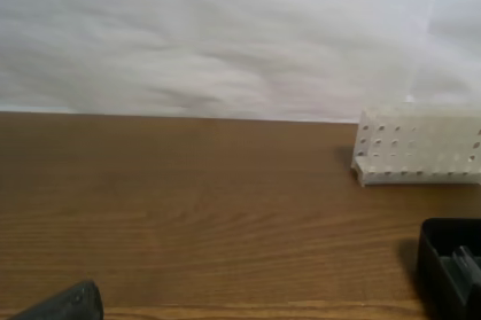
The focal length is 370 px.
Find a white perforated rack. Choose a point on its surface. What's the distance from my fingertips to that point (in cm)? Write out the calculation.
Where the fingertips would meet: pixel (281, 304), depth: about 9.7 cm
White perforated rack: pixel (425, 142), depth: about 46.1 cm
Forward = object depth - fingertip depth = 46.1 - 9.7 = 36.4 cm
Right of the fingertips: about 17.9 cm
Down from the fingertips: about -6.7 cm
Straight-line distance = sqrt(forward^2 + right^2 + down^2) = sqrt(36.4^2 + 17.9^2 + (-6.7)^2) = 41.1 cm
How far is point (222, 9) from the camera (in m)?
0.543
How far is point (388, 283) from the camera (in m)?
0.337
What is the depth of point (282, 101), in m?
0.626
